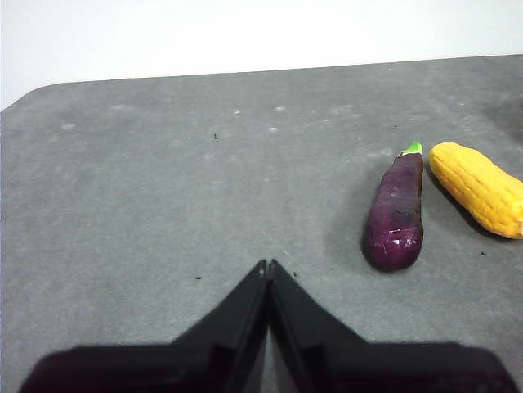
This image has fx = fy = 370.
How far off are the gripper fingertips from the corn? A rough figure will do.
Roughly 245 mm.

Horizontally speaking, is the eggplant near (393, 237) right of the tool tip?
Yep.

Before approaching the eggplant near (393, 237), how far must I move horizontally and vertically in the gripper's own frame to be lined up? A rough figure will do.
Right: 86 mm, down: 43 mm.

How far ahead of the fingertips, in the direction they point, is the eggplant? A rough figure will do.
Roughly 113 mm.

